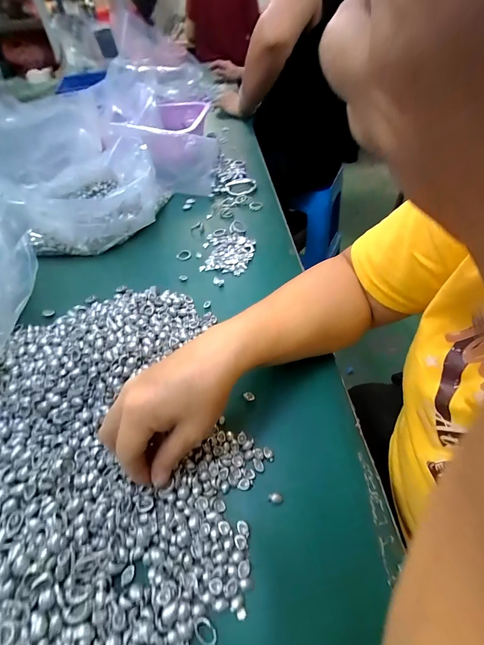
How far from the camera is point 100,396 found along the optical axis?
0.288 meters

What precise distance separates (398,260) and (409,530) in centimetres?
23.0

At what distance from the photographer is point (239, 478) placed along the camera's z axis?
0.239 metres

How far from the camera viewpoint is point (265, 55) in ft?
2.011

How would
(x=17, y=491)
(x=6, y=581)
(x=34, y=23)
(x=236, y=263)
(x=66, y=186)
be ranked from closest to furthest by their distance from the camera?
1. (x=6, y=581)
2. (x=17, y=491)
3. (x=236, y=263)
4. (x=66, y=186)
5. (x=34, y=23)

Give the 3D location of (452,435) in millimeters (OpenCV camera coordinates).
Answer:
(146, 79, 205)

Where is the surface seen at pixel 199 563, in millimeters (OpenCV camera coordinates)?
(-29, 167, 204)

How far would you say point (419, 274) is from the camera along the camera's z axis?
9.78 inches

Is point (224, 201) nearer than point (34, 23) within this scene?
Yes

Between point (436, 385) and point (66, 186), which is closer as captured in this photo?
point (436, 385)

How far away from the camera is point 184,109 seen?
701 millimetres

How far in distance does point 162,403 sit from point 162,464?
5.5 centimetres

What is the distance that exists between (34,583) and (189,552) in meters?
0.100

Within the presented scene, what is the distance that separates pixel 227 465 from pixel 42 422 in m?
0.184

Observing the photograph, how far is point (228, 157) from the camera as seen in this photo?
63.9 centimetres

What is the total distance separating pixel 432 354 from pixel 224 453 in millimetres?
185

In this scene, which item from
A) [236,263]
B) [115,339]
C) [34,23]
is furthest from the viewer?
[34,23]

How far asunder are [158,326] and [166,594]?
23.1 centimetres

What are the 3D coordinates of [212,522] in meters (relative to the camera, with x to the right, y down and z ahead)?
(-0.022, 0.150, 0.221)

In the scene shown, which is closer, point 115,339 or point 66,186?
point 115,339

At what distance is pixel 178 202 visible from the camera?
539 mm

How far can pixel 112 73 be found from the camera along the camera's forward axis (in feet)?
1.804

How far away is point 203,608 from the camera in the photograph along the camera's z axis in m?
0.190
